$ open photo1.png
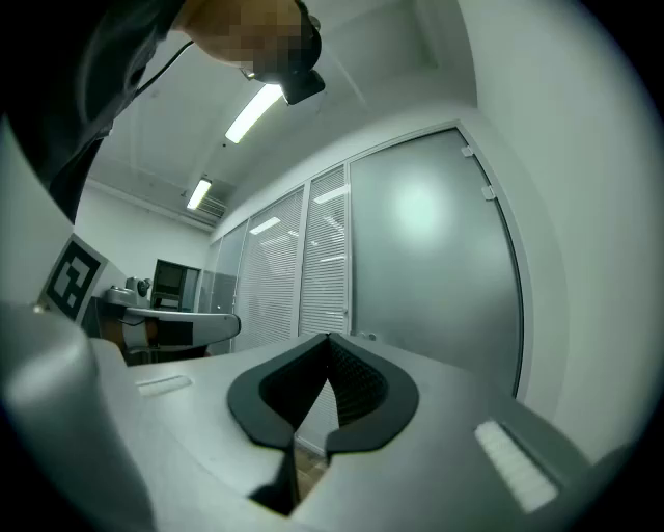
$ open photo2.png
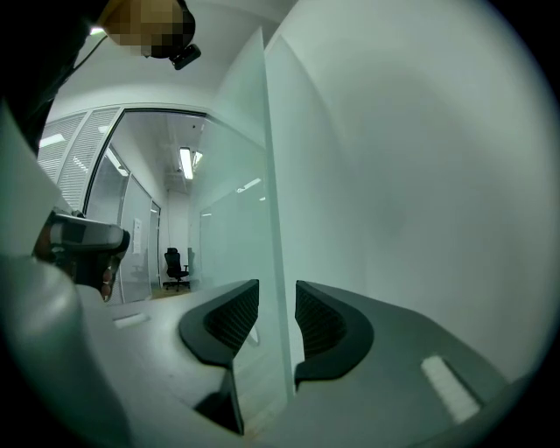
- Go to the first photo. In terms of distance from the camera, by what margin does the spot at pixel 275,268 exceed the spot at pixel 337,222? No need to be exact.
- 0.3 metres.
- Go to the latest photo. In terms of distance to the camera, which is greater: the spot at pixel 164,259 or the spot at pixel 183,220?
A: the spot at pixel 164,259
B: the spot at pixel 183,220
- B
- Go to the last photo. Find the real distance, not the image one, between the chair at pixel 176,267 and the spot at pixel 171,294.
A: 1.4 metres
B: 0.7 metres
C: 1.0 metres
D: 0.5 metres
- B
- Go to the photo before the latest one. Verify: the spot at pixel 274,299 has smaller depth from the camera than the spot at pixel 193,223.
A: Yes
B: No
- A
